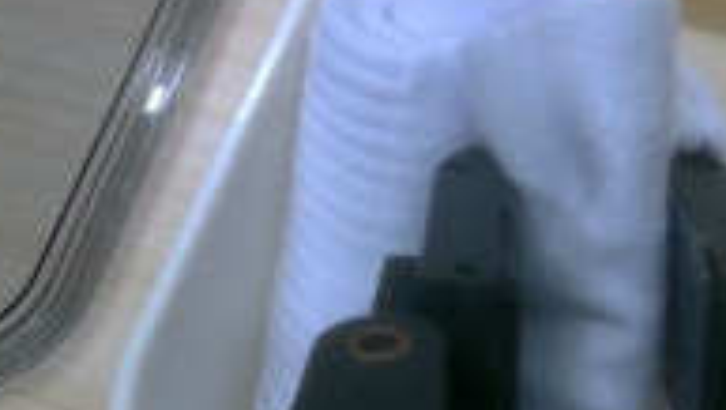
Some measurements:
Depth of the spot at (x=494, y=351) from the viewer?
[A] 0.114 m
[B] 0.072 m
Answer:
[B]
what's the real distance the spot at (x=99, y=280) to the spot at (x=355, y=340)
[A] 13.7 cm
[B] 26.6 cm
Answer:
[A]
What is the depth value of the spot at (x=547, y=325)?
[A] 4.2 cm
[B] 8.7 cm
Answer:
[B]
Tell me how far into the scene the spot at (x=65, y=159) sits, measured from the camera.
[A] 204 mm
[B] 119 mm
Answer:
[A]
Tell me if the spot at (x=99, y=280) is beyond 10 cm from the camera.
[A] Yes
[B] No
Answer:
[A]
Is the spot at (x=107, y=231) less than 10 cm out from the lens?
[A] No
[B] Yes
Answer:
[A]
